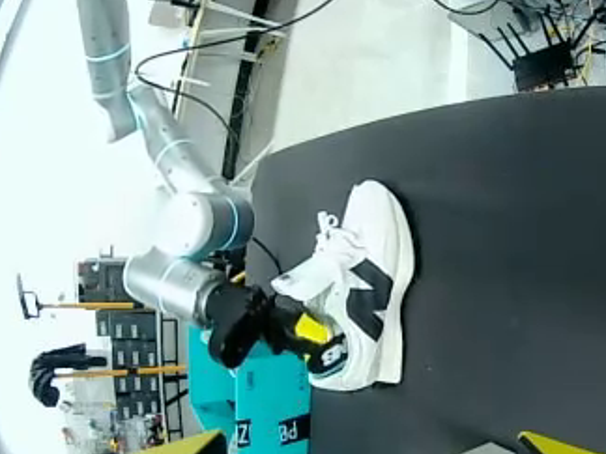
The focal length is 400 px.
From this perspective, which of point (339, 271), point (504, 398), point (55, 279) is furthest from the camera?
point (55, 279)

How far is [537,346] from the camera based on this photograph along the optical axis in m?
0.333

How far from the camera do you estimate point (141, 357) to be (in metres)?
2.829

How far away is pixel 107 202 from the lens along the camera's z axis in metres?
3.092

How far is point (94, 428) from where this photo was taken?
2.988 metres

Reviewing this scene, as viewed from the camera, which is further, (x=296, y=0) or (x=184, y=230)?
(x=296, y=0)

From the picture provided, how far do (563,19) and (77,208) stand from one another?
3404 mm

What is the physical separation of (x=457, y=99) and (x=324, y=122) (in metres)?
1.011

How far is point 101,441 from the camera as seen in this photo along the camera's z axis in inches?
118.55

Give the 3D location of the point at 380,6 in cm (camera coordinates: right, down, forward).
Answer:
(37.8, -128.9, 198.4)

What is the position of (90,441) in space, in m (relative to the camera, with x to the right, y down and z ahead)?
(-2.144, 1.890, 2.962)

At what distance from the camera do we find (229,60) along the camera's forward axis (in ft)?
11.880

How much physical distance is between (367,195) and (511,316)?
0.249m

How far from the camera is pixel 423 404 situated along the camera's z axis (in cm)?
46.1

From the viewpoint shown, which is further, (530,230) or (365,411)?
(365,411)

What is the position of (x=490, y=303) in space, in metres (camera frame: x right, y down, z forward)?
(0.207, 0.081, 0.393)

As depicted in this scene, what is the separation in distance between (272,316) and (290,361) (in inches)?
7.79

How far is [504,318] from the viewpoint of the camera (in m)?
0.375

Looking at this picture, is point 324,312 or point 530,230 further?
point 324,312

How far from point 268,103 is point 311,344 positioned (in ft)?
9.630

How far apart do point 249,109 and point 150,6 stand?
5.055ft

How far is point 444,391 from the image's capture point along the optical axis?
433 mm

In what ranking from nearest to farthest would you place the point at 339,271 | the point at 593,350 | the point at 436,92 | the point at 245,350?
the point at 593,350 < the point at 339,271 < the point at 245,350 < the point at 436,92
